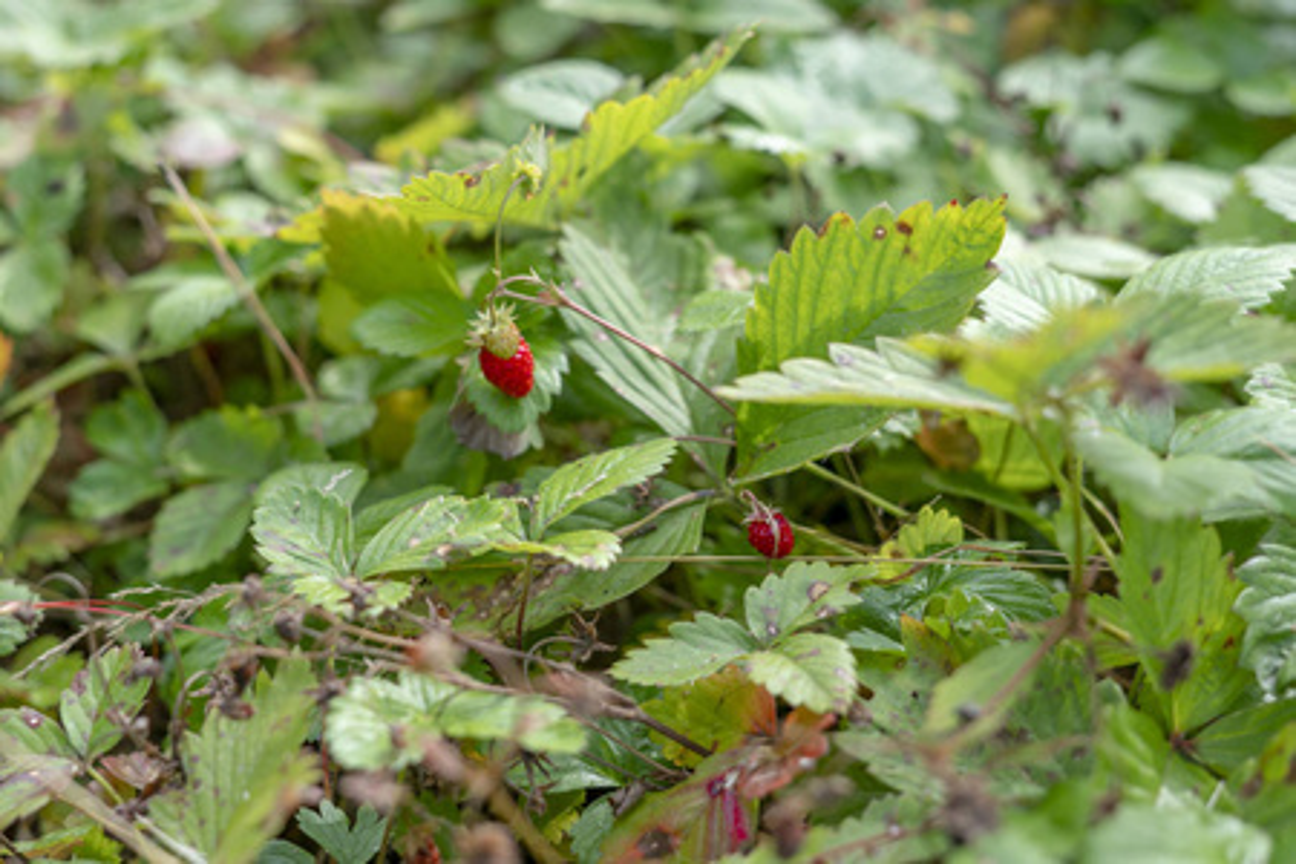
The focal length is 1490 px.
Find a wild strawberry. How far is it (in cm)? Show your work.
Pixel: (505, 352)
Opposite edges: (488, 312), (519, 398)
Size in the image = √((519 − 488)² + (398 − 312)²) = 91 px
Physical size ≈ 1.4 cm
Depth = focal length × physical size ÷ size in the image = 1490 × 1.4 ÷ 91 = 22.9 cm
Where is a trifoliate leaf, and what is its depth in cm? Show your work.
Pixel: (597, 479)
Opposite edges: (531, 516), (672, 442)
Size in the image = √((672 − 531)² + (516 − 442)²) = 159 px
Physical size ≈ 2.3 cm
Depth = focal length × physical size ÷ size in the image = 1490 × 2.3 ÷ 159 = 21.6 cm
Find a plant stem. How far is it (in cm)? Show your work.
Pixel: (243, 286)
Opposite edges: (165, 162), (321, 436)
Size in the image = √((321 − 165)² + (436 − 162)²) = 315 px
Physical size ≈ 5.9 cm
Depth = focal length × physical size ÷ size in the image = 1490 × 5.9 ÷ 315 = 27.9 cm
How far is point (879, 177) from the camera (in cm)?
31.5
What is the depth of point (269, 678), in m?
0.203
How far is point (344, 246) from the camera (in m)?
0.258
